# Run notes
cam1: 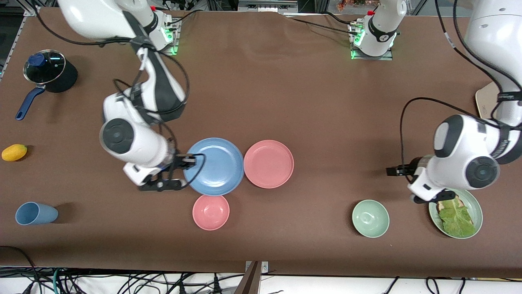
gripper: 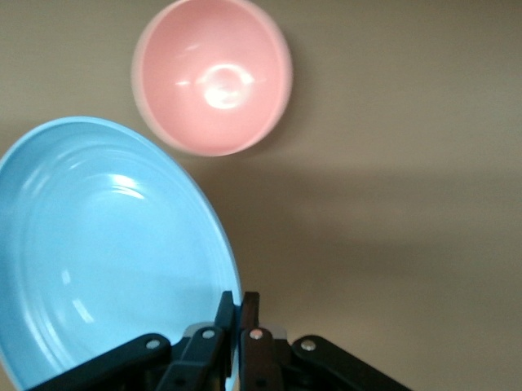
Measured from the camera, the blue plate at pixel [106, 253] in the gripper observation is 181 mm away.
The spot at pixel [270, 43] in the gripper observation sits 274 mm from the camera.
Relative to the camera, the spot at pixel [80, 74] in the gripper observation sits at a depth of 338 mm.
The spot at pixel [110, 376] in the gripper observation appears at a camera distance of 94 mm.
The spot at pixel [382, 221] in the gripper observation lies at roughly 333 mm from the camera.
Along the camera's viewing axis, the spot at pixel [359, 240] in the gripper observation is 340 mm out.
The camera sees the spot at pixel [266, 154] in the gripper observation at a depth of 335 mm.
